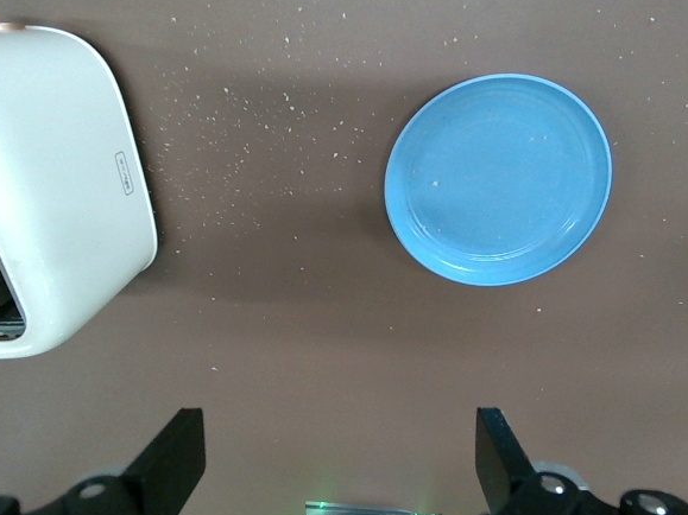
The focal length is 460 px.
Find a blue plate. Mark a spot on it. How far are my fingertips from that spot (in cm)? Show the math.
Where the fingertips would meet: pixel (342, 417), depth ≈ 16.4 cm
Blue plate: pixel (498, 179), depth ≈ 42.2 cm
Forward = object depth - fingertip depth = 42.2 - 16.4 = 25.8 cm
Right of the fingertips ≈ 12.7 cm
Down from the fingertips ≈ -12.1 cm
Total distance = √(forward² + right² + down²) = √(25.8² + 12.7² + (-12.1)²) = 31.2 cm
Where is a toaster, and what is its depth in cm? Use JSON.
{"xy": [60, 192], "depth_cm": 32.1}
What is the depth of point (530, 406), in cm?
55.3
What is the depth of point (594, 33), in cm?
37.0
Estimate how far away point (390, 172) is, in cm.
40.8
